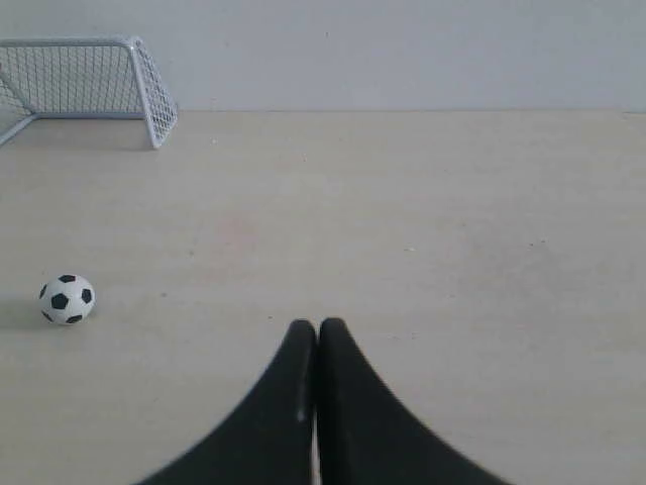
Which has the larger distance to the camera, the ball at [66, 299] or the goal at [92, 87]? The goal.
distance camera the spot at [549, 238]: 0.434 meters.
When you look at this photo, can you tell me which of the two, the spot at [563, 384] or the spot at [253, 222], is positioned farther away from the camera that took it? The spot at [253, 222].
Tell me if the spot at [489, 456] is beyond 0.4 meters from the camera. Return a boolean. False
